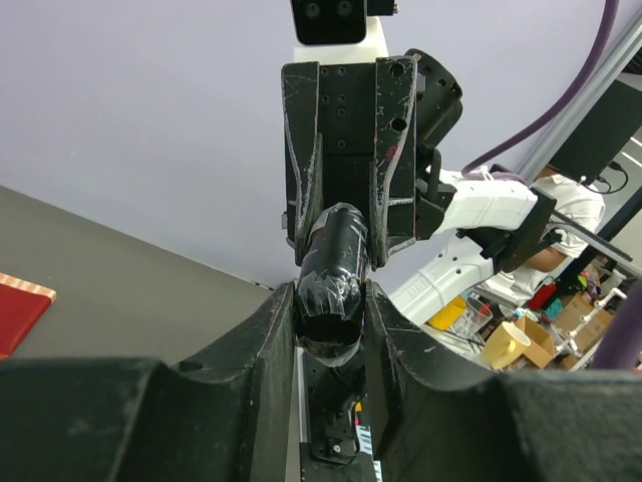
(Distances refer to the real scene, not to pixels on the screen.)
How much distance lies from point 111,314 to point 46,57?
1.401 feet

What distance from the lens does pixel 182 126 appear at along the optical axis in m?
0.684

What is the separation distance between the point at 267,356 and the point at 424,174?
0.299 m

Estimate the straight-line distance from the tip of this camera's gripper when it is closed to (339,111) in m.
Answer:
0.117

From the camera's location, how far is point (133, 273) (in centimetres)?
62.6

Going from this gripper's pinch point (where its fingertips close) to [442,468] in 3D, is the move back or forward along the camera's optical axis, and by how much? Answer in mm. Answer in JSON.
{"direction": "back", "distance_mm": 101}

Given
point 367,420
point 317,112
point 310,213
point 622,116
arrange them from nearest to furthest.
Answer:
point 310,213
point 317,112
point 367,420
point 622,116

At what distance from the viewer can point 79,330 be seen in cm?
49.2

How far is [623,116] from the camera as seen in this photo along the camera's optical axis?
35.23 inches

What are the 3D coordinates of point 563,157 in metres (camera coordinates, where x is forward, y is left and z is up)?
(0.911, -0.556, 0.198)

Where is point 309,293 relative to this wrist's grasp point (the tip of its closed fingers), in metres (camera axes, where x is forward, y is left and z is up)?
(-0.020, 0.006, 0.002)

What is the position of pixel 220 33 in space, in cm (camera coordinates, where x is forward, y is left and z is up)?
(62.3, 17.0, 33.3)

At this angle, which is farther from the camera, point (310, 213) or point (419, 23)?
point (419, 23)

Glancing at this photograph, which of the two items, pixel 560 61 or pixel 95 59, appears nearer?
pixel 95 59

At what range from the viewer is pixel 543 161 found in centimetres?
76.8

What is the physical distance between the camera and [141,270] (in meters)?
0.642

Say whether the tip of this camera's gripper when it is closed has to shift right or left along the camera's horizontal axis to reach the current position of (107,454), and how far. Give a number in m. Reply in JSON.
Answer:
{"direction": "left", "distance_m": 0.018}

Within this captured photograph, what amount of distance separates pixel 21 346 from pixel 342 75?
467mm

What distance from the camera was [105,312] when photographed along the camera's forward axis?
0.536m

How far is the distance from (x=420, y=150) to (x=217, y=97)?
0.473 meters

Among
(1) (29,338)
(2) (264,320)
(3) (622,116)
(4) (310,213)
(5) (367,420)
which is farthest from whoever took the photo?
(3) (622,116)

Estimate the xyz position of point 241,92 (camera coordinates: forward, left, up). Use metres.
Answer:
(0.668, 0.145, 0.254)

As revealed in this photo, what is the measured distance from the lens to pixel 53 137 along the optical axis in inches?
26.46

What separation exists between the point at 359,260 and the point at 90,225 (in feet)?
2.202

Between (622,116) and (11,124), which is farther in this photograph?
(622,116)

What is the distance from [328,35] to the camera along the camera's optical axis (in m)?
0.229

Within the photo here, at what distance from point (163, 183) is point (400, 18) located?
0.506 meters
